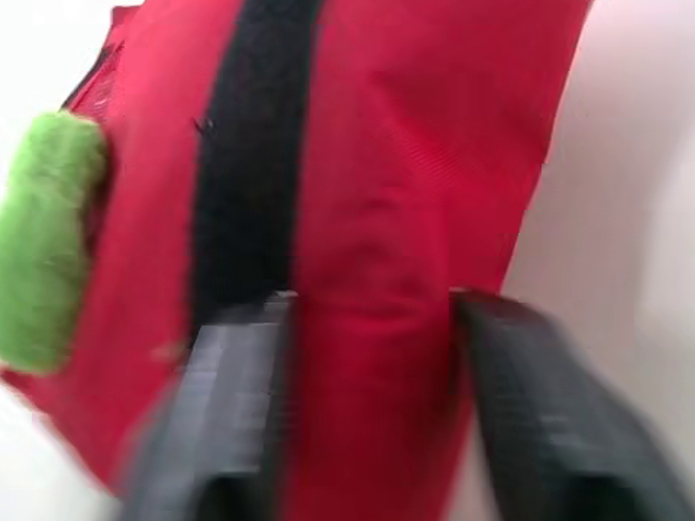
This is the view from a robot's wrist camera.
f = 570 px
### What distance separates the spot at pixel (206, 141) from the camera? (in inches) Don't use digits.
Four inches

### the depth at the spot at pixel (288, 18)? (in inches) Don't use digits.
Four inches

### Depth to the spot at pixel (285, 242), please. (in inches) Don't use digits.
Four inches

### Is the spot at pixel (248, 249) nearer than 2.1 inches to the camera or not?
No

